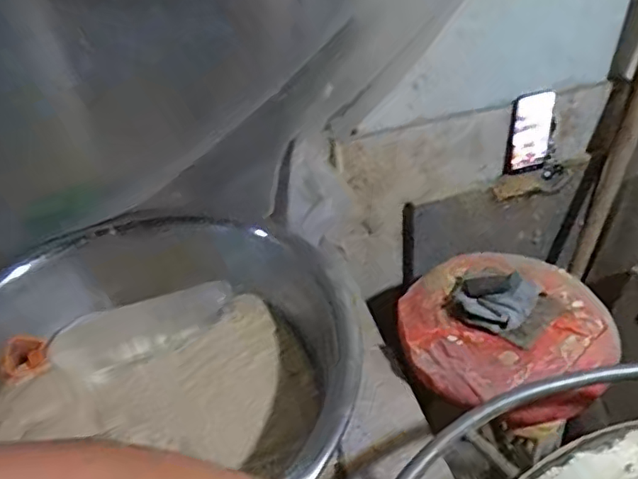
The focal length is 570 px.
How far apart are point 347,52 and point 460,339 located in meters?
0.467

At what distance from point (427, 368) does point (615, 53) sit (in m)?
0.693

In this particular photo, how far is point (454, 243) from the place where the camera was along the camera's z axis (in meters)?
1.162

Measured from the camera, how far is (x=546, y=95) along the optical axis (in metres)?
1.043

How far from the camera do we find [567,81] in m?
1.044

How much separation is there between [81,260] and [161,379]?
26.4 cm

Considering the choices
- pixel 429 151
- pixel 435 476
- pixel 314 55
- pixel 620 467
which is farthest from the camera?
pixel 429 151

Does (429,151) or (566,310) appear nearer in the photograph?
(566,310)

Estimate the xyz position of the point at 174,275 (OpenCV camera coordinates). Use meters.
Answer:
(-0.262, 0.065, 1.020)

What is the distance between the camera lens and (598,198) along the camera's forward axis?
1182 millimetres

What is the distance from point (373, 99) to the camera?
934 millimetres

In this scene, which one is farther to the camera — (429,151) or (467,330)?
(429,151)

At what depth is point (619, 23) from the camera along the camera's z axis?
1011 millimetres

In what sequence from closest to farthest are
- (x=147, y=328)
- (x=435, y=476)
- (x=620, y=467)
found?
(x=620, y=467)
(x=435, y=476)
(x=147, y=328)

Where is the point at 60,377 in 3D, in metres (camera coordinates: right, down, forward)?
(-0.416, 0.222, 0.911)

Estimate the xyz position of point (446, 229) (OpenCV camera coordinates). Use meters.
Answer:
(0.258, -0.019, 1.142)

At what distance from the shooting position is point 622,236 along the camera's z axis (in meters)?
1.187

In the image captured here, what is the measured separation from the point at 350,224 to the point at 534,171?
386 mm

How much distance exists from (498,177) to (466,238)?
0.460 ft

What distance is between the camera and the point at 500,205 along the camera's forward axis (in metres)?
1.136

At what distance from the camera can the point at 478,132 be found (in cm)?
104.4

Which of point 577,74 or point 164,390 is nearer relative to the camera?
point 164,390

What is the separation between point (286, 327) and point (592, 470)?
0.487m
